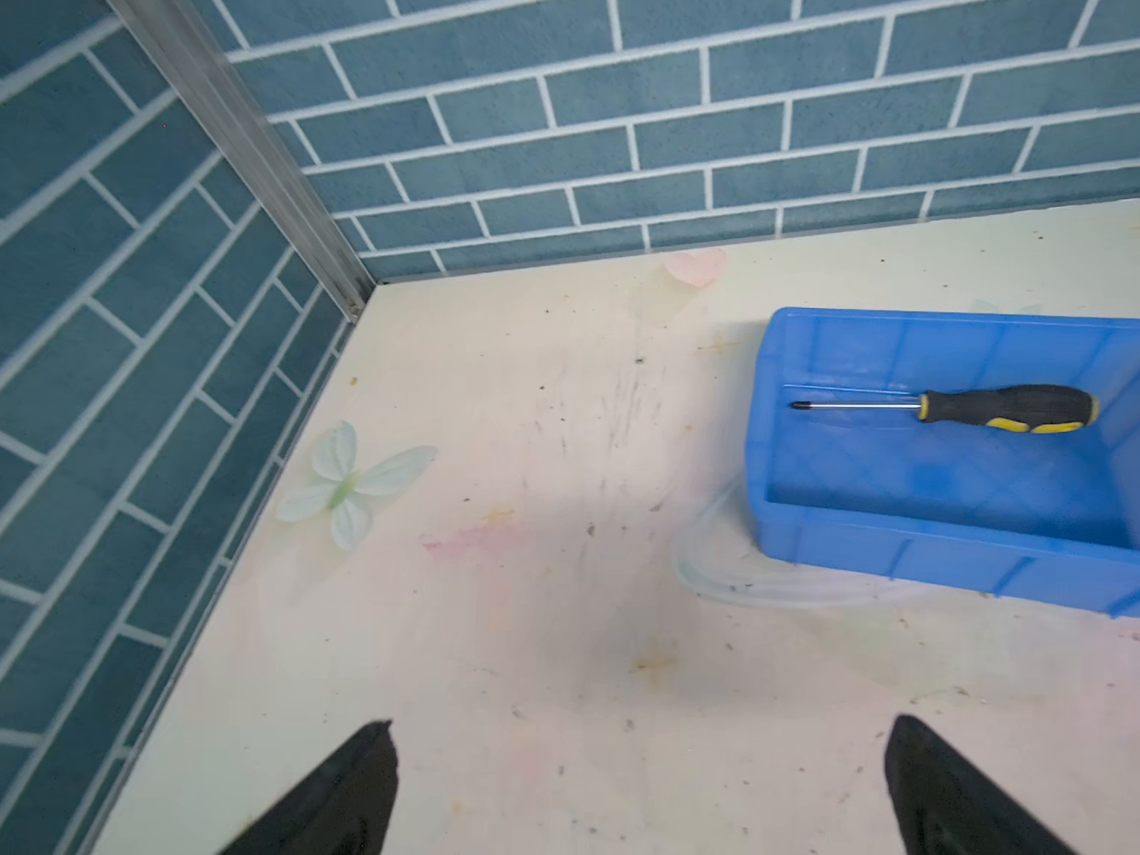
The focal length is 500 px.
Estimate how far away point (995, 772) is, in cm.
20.9
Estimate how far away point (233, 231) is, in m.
0.414
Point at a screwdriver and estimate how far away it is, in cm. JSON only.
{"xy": [1031, 406], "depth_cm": 27.5}
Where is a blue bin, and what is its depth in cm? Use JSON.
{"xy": [1120, 517], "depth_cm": 25.7}
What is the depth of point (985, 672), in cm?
22.9
